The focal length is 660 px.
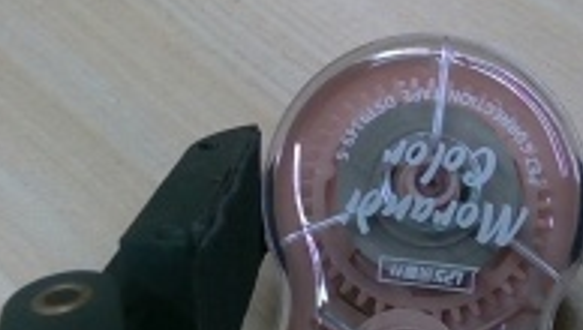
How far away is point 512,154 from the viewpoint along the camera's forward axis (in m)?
0.08

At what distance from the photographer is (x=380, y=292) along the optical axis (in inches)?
3.12

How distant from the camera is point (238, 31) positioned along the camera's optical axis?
0.14 m

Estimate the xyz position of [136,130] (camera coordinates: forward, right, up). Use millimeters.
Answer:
(133, -30, 7)

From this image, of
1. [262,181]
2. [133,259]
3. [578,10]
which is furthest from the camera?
[578,10]

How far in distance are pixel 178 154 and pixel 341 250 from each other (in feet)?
0.19

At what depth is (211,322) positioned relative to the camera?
7.3cm

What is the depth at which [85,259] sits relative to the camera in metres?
0.12

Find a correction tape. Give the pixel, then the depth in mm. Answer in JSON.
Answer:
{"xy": [428, 268], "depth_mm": 79}

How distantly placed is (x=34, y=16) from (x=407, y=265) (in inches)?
4.21

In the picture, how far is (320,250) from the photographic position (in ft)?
0.27

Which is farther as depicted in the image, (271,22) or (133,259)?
(271,22)

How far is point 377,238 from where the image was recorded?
8.0cm

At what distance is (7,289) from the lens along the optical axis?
12.3 centimetres

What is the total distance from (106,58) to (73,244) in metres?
0.04

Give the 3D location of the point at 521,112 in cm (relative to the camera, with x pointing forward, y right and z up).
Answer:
(8.5, 3.1, 0.7)

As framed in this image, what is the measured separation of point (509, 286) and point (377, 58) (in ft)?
0.12
